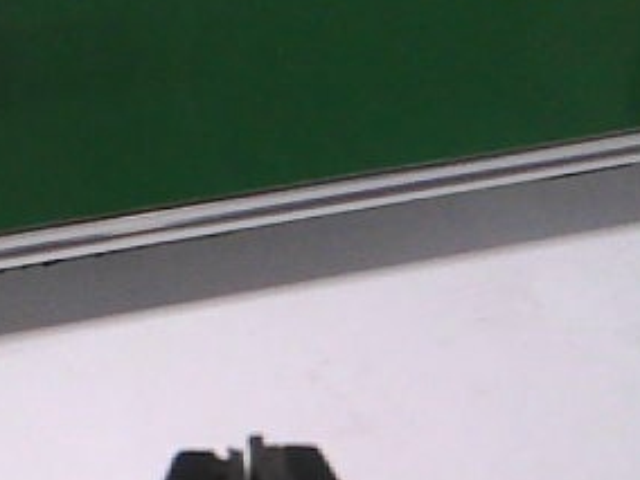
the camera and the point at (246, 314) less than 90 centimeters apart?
yes
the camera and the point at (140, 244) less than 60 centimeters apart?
yes
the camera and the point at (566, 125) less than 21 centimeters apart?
no
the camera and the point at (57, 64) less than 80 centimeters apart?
yes
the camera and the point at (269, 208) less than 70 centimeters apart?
yes
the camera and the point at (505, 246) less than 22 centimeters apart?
no
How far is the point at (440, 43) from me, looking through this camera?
about 40.4 centimeters
